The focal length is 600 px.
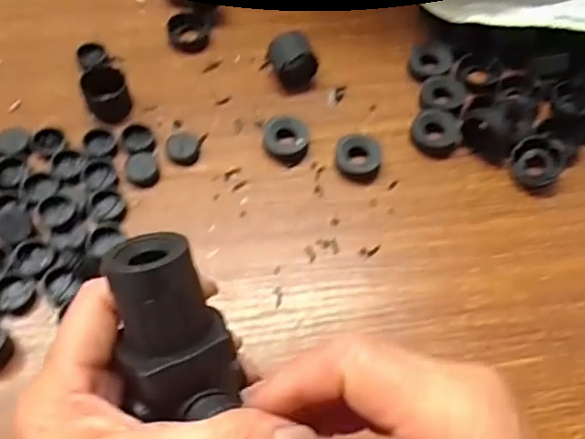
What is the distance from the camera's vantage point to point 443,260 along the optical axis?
0.35 m

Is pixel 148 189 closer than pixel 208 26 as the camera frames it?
Yes

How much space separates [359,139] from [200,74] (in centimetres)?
12.4

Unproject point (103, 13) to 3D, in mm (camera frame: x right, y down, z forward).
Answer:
(-140, -152, 443)

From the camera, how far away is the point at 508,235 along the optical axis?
1.171ft

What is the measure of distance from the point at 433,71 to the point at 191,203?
0.621 ft

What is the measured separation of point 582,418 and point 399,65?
0.822 feet

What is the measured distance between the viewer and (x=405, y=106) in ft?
1.33

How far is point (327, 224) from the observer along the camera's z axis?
0.36m

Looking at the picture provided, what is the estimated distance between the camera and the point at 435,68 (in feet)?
1.35

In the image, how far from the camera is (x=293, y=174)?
1.238 ft

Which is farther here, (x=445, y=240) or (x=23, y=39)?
(x=23, y=39)

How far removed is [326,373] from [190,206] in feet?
0.61

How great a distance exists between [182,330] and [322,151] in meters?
0.21

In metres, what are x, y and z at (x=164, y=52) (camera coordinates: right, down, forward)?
(-0.091, -0.118, 0.424)

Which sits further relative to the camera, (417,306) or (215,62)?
(215,62)

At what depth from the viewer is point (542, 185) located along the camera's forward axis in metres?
0.37

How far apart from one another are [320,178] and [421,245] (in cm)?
7.5

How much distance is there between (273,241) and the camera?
0.35 meters

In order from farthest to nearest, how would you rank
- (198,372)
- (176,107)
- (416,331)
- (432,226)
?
(176,107) → (432,226) → (416,331) → (198,372)

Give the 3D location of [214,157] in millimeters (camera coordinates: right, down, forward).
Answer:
(-50, -40, 382)

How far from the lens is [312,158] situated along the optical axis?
38.3 cm

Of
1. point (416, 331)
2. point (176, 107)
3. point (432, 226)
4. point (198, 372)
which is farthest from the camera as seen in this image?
point (176, 107)
